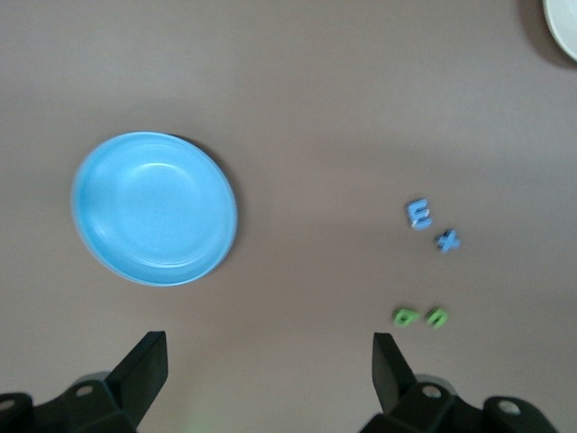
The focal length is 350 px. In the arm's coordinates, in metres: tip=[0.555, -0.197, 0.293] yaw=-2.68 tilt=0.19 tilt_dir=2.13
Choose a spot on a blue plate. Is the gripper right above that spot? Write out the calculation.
Blue plate: at (154, 209)
Spot straight below the gripper: (278, 204)
Gap right in the picture ≈ -0.160 m
Gap up in the picture ≈ -0.002 m
Picture right, in the arm's axes = (cos(yaw), sin(yaw)) = (cos(-2.68), sin(-2.68)) = (-0.895, -0.445)
Picture up, in the arm's axes = (-sin(yaw), cos(yaw)) = (0.445, -0.895)
Move = gap right × picture right + gap up × picture up = -0.160 × (-0.895, -0.445) + (-0.002) × (0.445, -0.895) = (0.142, 0.073) m
Goal = tip + move = (0.555, -0.197) + (0.142, 0.073) = (0.697, -0.124) m
Length of the move = √(0.142² + 0.073²) = 0.160 m
Lined up (within 0.02 m)? 0.160 ≥ 0.02, so no
